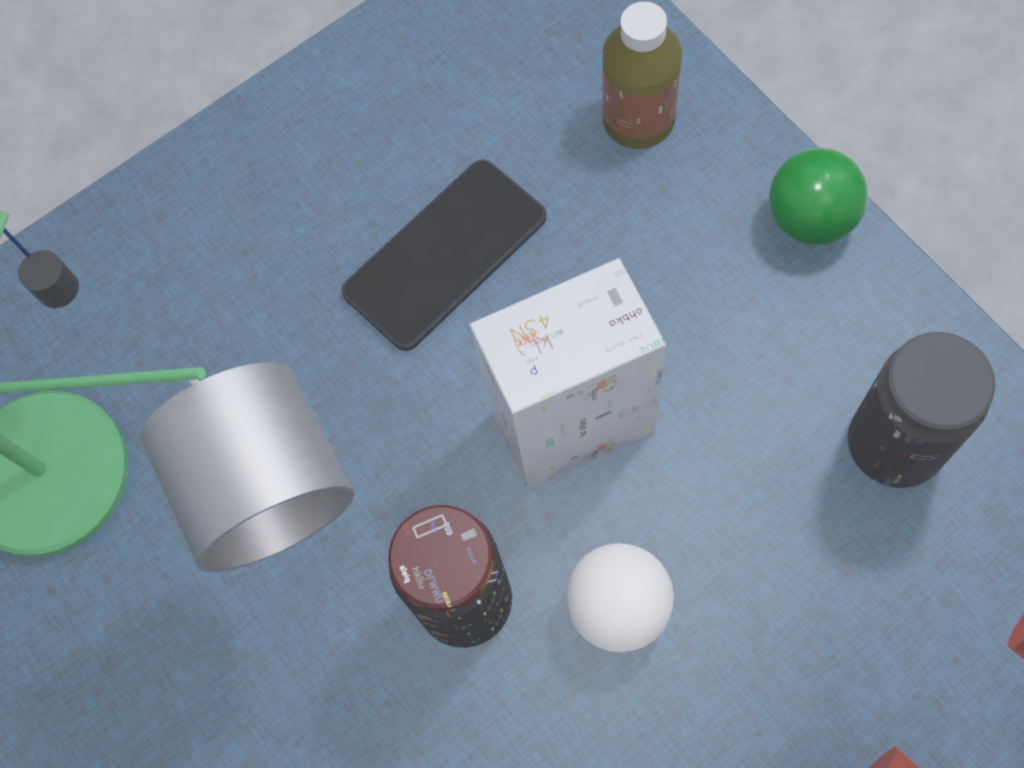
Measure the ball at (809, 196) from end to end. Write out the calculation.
Real size: about 6.5 cm
Edge pixels: (769, 196), (867, 196)
Size in pixels = 867 - 769 = 98 px
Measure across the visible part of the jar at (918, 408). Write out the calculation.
Real size: about 6.3 cm
Edge pixels: (879, 372), (960, 446)
Size in pixels = sqrt((960 - 879)^2 + (446 - 372)^2) = 110 px
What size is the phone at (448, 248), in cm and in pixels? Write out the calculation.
Real size: about 14.9 cm
Edge pixels: (370, 323), (516, 184)
Size in pixels = sqrt((516 - 370)^2 + (323 - 184)^2) = 202 px
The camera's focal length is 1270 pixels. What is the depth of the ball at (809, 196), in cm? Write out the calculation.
Depth = focal length * real size / size in pixels = 1270 * 6.5 / 98 = 84.2 cm
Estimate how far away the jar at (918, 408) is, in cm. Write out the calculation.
Depth = focal length * real size / size in pixels = 1270 * 6.3 / 110 = 72.7 cm
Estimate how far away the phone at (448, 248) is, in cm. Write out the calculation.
Depth = focal length * real size / size in pixels = 1270 * 14.9 / 202 = 93.7 cm
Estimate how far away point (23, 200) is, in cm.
180.8
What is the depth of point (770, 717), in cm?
79.2
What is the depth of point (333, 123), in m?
0.96
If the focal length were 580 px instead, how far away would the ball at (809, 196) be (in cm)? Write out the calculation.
Depth = focal length * real size / size in pixels = 580 * 6.5 / 98 = 38.5 cm
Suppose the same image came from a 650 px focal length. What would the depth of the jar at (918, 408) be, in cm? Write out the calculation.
Depth = focal length * real size / size in pixels = 650 * 6.3 / 110 = 37.2 cm
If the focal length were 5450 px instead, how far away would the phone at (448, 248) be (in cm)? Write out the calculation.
Depth = focal length * real size / size in pixels = 5450 * 14.9 / 202 = 402.0 cm
